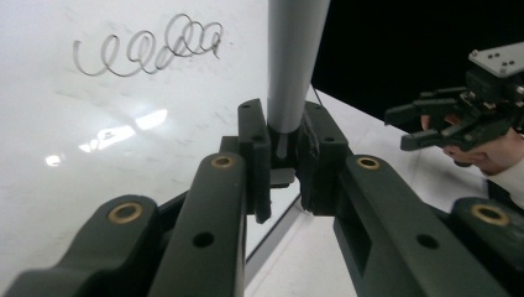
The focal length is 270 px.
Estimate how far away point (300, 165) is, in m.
0.098
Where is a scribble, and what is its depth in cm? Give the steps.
Location: (189, 46)
Edges: (144, 30), (155, 72)
Span in pixels = sqrt((155 - 144)^2 + (72 - 30)^2) = 43 px
True span ≈ 3.3 cm
Distance = focal length * true span / span in pixels = 270 * 3.3 / 43 = 20.7 cm
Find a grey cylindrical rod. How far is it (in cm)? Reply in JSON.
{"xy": [297, 15], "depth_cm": 5.7}
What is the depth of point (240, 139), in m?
0.087
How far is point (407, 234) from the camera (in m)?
0.054
